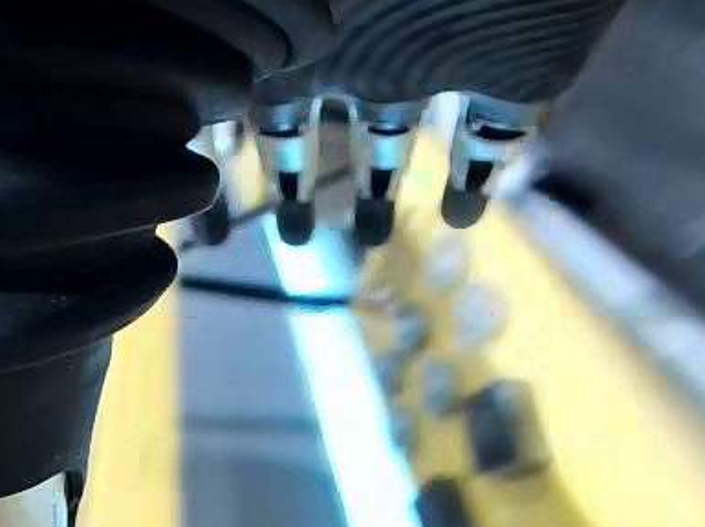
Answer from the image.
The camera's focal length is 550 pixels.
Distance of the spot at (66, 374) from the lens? roughly 6.2 centimeters
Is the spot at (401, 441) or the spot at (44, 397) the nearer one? the spot at (44, 397)
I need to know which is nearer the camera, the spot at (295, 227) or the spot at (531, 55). the spot at (531, 55)
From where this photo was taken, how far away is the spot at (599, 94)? roughly 24.2 centimeters
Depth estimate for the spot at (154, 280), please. roughly 6.6 centimeters
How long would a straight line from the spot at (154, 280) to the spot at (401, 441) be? roughly 81.8 centimeters
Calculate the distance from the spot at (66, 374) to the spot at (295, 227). roughly 10.0 centimeters
